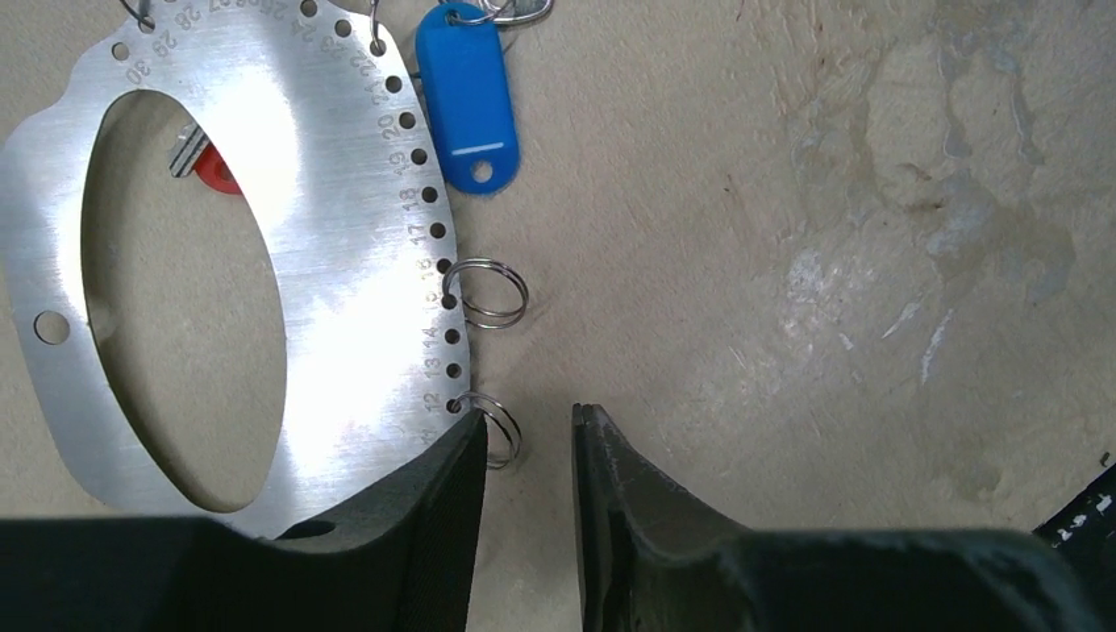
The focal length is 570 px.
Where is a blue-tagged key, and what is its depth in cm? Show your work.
Position in the image: (458, 52)
Endpoints: (428, 105), (509, 91)
Apparent span = √((509 − 428)² + (105 − 91)²) = 82 px
True span ≈ 2.1 cm
Depth = focal length × true span ÷ apparent span = 570 × 2.1 ÷ 82 = 14.6 cm
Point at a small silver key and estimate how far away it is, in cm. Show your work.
Position in the image: (191, 144)
Endpoints: (171, 173), (201, 128)
Apparent span = √((201 − 171)² + (173 − 128)²) = 54 px
True span ≈ 1.5 cm
Depth = focal length × true span ÷ apparent span = 570 × 1.5 ÷ 54 = 15.8 cm
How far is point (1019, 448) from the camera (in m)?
0.162
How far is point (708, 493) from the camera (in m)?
0.163
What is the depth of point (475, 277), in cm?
15.8
